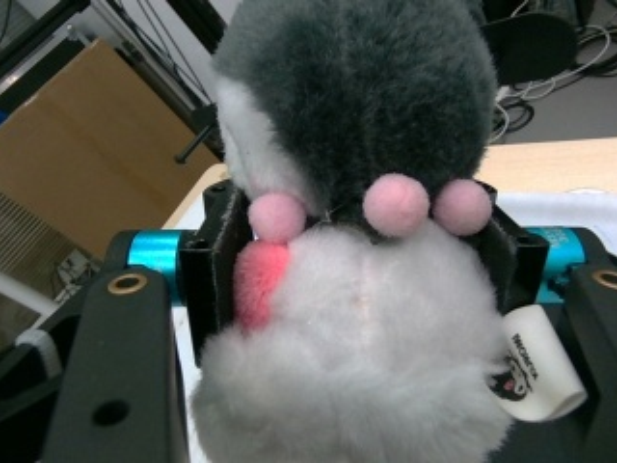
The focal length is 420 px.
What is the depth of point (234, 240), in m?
0.093
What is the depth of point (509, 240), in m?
0.083
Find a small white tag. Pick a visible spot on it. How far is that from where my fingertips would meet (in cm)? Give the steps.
Where the fingertips would meet: pixel (345, 255), depth ≈ 11.2 cm
Small white tag: pixel (538, 390), depth ≈ 7.0 cm
Forward = object depth - fingertip depth = 7.0 - 11.2 = -4.2 cm
Right of the fingertips ≈ 2.9 cm
Down from the fingertips ≈ 2.0 cm
Straight-line distance = √(forward² + right² + down²) = √((-4.2)² + 2.9² + 2.0²) = 5.5 cm
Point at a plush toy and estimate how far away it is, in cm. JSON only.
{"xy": [349, 363], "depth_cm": 7.5}
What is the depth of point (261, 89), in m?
0.085
